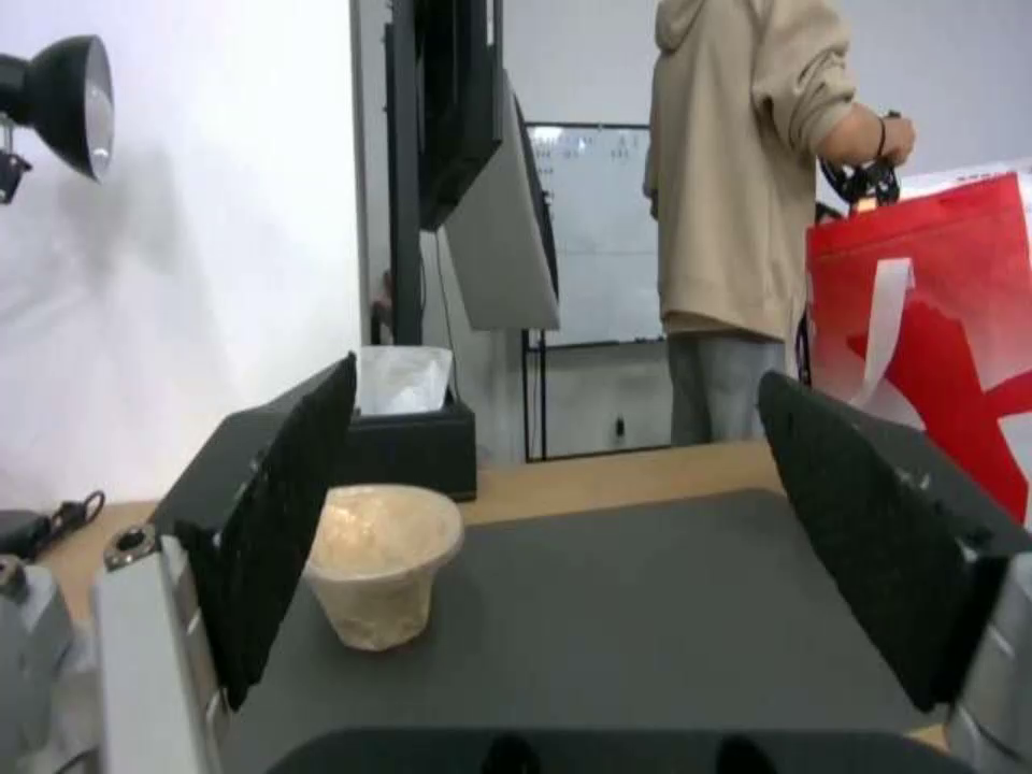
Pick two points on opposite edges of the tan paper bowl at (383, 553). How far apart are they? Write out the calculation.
True size ≈ 14.7 cm
Opposite edges: (355, 647), (404, 487)
Size in pixels = sqrt((404 - 355)^2 + (647 - 487)^2) = 167 px
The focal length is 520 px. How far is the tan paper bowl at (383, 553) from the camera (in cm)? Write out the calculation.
Depth = focal length * true size / size in pixels = 520 * 14.7 / 167 = 45.8 cm
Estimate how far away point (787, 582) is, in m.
0.500
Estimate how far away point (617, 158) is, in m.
2.969
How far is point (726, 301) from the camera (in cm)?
120.7
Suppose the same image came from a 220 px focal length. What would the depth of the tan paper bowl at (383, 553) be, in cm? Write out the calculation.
Depth = focal length * true size / size in pixels = 220 * 14.7 / 167 = 19.4 cm
